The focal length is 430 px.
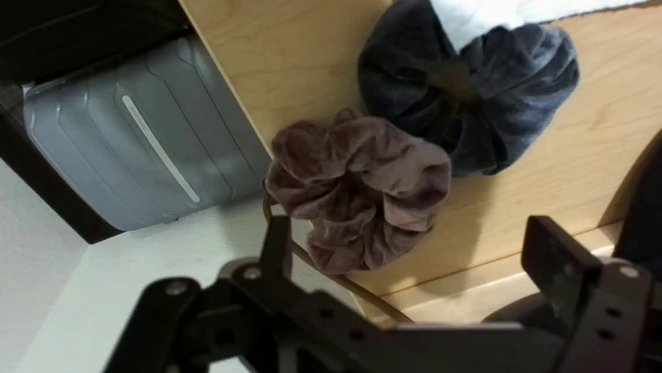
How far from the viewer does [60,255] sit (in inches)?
40.16

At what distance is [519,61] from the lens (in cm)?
16.4

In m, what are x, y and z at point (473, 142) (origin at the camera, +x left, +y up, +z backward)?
(-0.067, 0.021, -0.202)

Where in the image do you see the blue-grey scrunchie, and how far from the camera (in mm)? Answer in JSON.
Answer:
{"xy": [521, 88], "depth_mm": 183}

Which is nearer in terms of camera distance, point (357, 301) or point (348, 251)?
point (348, 251)

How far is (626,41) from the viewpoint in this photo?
0.653 feet

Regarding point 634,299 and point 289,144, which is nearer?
point 634,299

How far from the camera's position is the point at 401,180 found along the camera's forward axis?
0.632ft

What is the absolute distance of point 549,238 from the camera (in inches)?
5.67

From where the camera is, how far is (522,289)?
271 millimetres

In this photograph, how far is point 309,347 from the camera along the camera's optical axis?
8.6 centimetres

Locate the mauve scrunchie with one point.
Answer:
(362, 194)

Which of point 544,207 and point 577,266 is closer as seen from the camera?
point 577,266

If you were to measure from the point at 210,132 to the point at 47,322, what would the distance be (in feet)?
1.824

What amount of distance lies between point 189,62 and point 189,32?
5.1 centimetres

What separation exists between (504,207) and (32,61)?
81.2cm

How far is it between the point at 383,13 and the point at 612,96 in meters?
0.127

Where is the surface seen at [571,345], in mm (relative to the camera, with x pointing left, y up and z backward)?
(-45, -30, -80)

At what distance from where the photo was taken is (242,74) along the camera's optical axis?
19.7 centimetres
